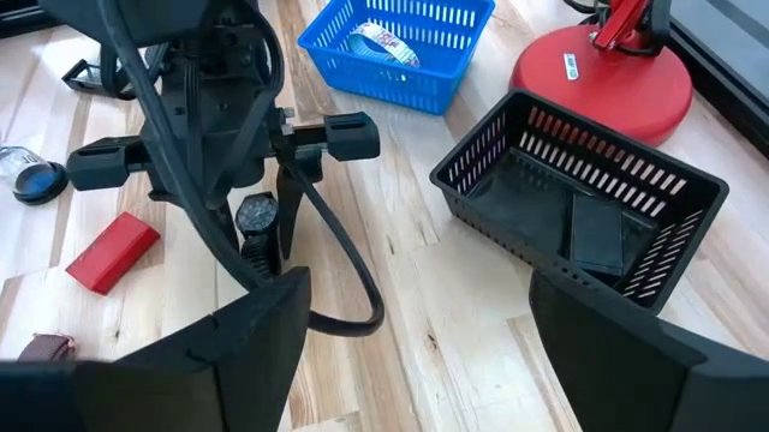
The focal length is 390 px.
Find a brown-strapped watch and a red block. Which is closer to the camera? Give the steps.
Brown-strapped watch: pixel (52, 347), depth ≈ 26.4 cm
Red block: pixel (129, 235), depth ≈ 31.3 cm
Depths: 26.4 < 31.3
Closer to the camera: brown-strapped watch
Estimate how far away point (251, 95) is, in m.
0.197
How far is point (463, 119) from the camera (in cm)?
36.3
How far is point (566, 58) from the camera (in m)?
0.352
